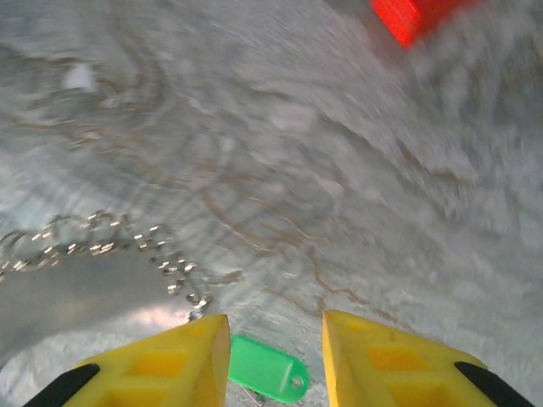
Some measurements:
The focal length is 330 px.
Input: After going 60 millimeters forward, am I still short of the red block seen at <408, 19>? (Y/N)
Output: Y.
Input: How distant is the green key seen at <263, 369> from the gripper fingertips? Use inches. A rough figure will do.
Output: About 3 inches.
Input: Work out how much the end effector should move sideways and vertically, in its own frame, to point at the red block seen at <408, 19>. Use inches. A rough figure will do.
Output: Right 2 inches, then up 3 inches.
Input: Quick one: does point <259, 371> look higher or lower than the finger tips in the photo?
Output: Lower.
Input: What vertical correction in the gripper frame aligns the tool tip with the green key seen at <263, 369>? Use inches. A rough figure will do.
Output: Down 3 inches.
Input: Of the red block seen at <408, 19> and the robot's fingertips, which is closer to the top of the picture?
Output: The red block seen at <408, 19>.
